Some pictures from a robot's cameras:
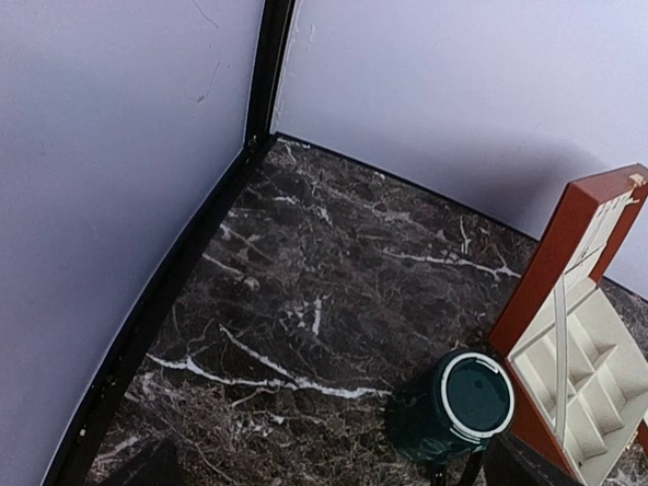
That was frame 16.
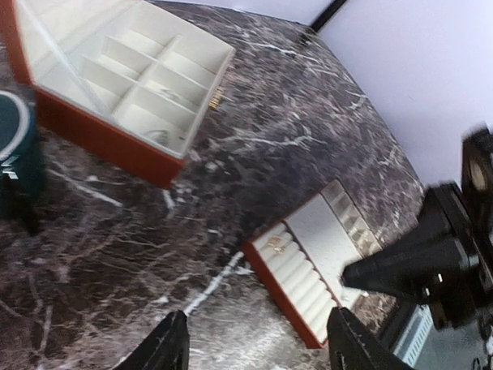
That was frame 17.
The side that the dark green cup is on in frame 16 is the right.
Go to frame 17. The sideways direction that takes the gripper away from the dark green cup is right.
